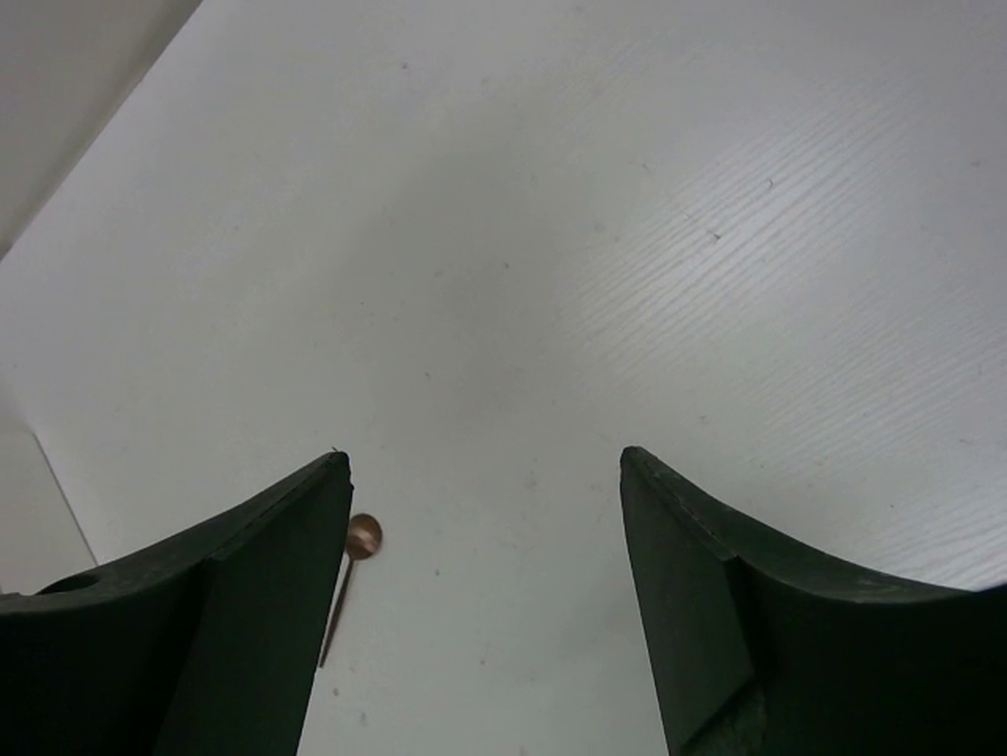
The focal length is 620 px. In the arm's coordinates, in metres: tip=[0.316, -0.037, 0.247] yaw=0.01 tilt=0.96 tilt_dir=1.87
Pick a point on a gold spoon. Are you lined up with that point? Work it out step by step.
Gold spoon: pixel (365, 536)
Where the gripper would land if lowered vertically: (651, 424)
Gap right in the image ≈ -0.195 m
Gap up in the image ≈ -0.077 m
Image right, in the arm's axes = (cos(yaw), sin(yaw)) = (cos(0.01), sin(0.01)) = (1.000, 0.010)
Image up, in the arm's axes = (-sin(yaw), cos(yaw)) = (-0.010, 1.000)
Move = gap right · image right + gap up · image up = -0.195 · (1.000, 0.010) + (-0.077) · (-0.010, 1.000) = (-0.194, -0.079) m
Goal = tip + move = (0.316, -0.037) + (-0.194, -0.079) = (0.122, -0.116) m
Length of the move = √((-0.194)² + (-0.079)²) = 0.209 m
Lined up (within 0.02 m)? 0.209 ≥ 0.02, so no
